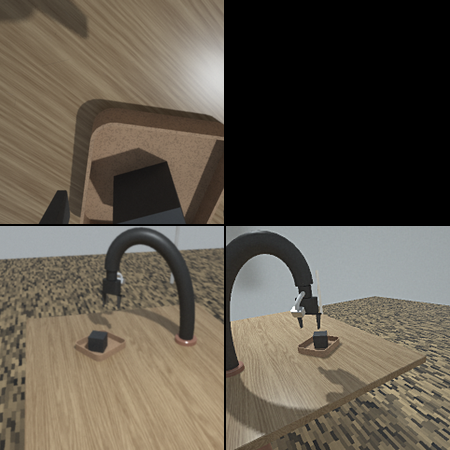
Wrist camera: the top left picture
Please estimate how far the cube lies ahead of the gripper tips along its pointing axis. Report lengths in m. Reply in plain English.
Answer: Along the tool axis, the cube sits beyond the tool tip by 0.093 meters.
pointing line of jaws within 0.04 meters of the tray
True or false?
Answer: false
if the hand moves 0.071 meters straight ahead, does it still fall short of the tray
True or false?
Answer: true
